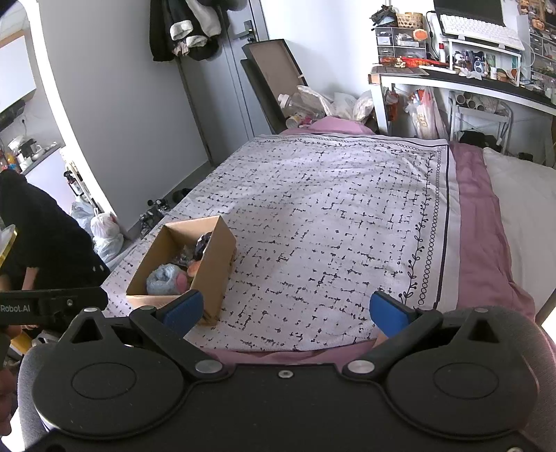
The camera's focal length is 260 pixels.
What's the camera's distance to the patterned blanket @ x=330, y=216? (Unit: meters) around 0.548 meters
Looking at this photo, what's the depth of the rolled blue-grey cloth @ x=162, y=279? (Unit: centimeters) around 44.2 centimeters
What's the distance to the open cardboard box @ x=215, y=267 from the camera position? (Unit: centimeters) around 43.9 centimeters
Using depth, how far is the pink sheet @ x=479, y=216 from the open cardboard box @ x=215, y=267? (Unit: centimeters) around 53.8 centimeters
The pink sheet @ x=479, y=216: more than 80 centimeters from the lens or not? no
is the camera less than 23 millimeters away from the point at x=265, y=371 no
